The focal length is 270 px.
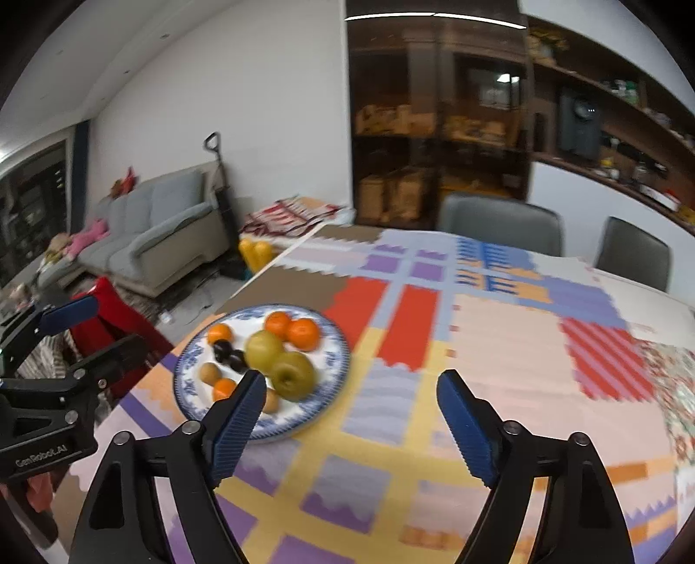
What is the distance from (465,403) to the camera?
0.283 ft

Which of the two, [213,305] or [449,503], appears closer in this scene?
[449,503]

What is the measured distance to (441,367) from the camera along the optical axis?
0.974ft

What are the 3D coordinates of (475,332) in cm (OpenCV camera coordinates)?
(17.1, 4.6, 34.2)

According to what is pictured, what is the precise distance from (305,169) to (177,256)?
3.574 feet

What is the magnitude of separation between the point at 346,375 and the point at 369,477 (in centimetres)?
11.2

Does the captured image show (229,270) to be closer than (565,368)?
No

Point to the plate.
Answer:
(334,368)

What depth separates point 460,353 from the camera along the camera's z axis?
31.2 centimetres

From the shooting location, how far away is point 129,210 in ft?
6.828

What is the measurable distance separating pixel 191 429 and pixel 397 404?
226mm

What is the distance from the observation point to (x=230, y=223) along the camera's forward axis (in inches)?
70.85

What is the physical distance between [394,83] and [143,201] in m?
2.549

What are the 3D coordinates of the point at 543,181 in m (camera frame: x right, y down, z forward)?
(0.792, -0.486, 0.822)

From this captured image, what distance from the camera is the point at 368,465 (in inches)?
8.07

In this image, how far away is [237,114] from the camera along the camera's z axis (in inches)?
58.09

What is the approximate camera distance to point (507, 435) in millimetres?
67

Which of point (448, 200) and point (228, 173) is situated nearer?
point (448, 200)
